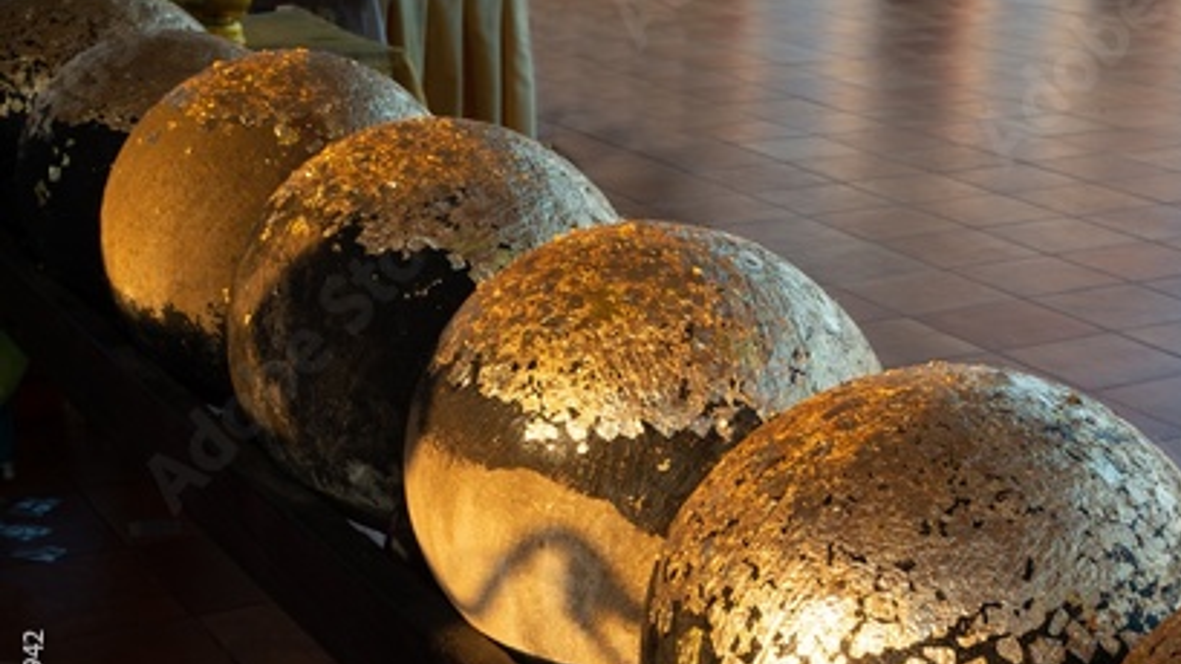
camera to the round stone sphere at pixel <602, 425> distance pls
Answer in metres.
=> About 2.61 meters
Next: overall length of the round stone sphere at pixel <602, 425>. Answer in metres.
=> About 0.39 meters
